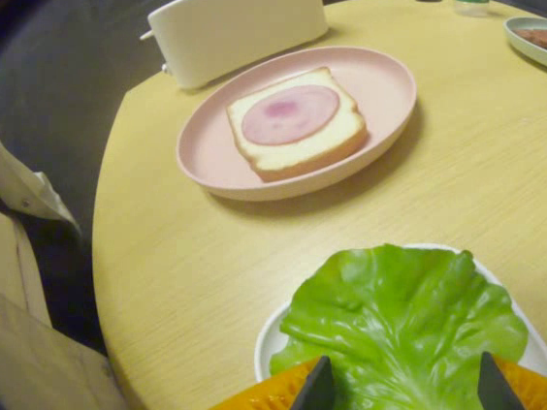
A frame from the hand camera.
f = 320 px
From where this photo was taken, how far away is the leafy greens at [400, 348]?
119 mm
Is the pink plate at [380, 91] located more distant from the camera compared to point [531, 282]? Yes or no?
yes
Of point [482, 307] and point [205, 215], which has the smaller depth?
point [482, 307]
